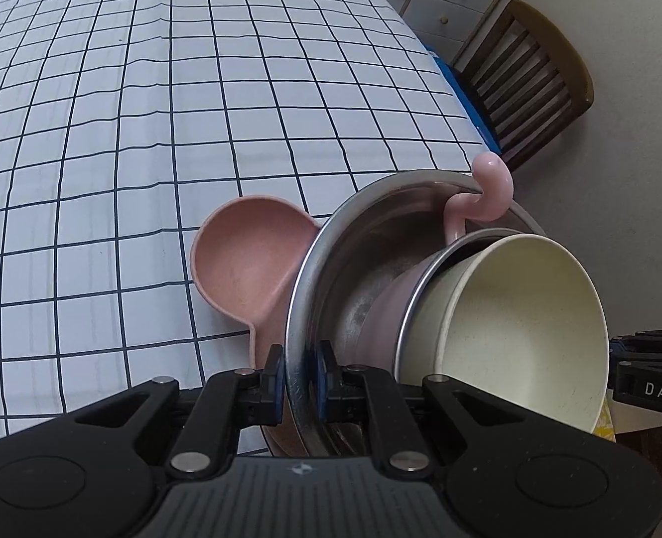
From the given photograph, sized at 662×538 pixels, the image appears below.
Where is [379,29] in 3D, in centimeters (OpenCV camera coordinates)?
(7.1, -31.5, 41.7)

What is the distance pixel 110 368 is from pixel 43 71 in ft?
0.987

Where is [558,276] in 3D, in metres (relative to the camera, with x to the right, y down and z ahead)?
(0.107, 0.004, 0.152)

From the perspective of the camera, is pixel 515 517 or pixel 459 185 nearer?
pixel 515 517

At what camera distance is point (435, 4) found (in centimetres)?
84.7

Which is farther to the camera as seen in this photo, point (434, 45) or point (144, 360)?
point (434, 45)

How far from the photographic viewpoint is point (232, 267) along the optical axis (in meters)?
0.200

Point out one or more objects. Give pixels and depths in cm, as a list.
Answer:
- pink mug (486, 190): 15.8 cm
- wooden chair (528, 79): 83.5 cm
- checked tablecloth (105, 129): 24.7 cm
- pink ear-shaped plate (245, 264): 20.3 cm
- cream bowl (524, 320): 17.0 cm
- steel bowl (354, 249): 16.6 cm

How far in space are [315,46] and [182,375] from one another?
1.165 feet

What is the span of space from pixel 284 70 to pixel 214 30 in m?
0.099

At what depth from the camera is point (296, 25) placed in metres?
0.368

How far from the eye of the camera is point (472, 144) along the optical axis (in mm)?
374

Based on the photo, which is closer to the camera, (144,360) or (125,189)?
(144,360)

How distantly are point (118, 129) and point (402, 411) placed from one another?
29.2 cm

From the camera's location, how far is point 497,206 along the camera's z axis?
6.27 inches

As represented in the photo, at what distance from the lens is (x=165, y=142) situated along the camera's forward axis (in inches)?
10.25

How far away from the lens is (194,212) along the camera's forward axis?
0.248 meters

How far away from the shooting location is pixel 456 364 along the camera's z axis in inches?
6.61
